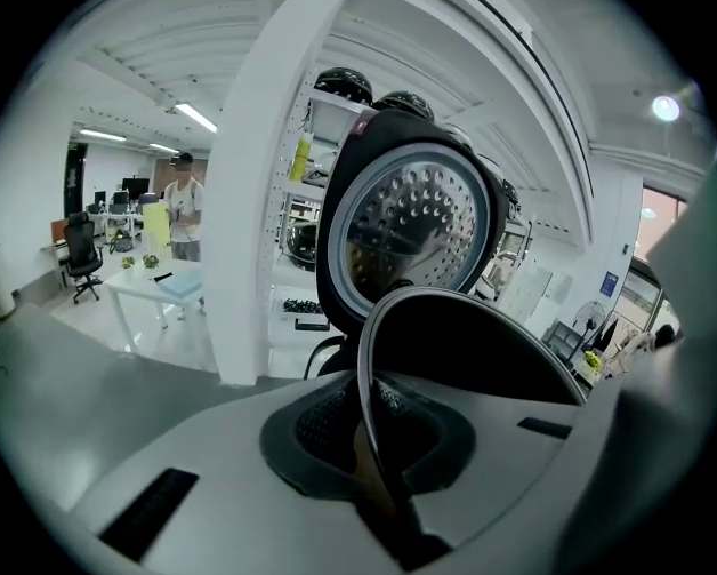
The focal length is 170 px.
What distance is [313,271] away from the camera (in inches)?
37.53

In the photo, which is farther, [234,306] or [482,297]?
[482,297]

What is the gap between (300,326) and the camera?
0.783 m

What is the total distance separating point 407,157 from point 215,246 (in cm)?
71.6

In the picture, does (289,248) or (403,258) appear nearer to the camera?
(403,258)

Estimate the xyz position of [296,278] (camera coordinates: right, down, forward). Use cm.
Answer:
(-33.2, -4.9, 89.2)

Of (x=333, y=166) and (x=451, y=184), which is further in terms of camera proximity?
(x=451, y=184)

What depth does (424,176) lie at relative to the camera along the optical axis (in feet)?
0.507

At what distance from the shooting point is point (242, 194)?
1.637 feet

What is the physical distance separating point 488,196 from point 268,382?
1338 millimetres

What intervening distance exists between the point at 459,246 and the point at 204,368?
1.469 metres

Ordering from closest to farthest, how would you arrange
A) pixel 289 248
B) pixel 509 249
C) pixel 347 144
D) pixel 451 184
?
1. pixel 347 144
2. pixel 451 184
3. pixel 289 248
4. pixel 509 249

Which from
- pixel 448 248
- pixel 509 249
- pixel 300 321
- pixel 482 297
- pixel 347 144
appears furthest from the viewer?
pixel 509 249

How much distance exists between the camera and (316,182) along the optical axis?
703 mm

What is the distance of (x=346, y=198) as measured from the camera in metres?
0.142

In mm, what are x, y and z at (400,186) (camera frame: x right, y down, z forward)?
(41, -100, 156)

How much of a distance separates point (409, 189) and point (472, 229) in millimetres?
121

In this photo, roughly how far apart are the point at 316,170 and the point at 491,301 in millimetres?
1770

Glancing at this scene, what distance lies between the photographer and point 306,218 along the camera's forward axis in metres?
5.376

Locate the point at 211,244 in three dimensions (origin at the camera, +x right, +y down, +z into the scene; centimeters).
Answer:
(-55.6, -16.6, 53.2)

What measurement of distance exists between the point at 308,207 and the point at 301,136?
5.319m

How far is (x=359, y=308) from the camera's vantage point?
0.218 m

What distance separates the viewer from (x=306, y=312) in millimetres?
1259
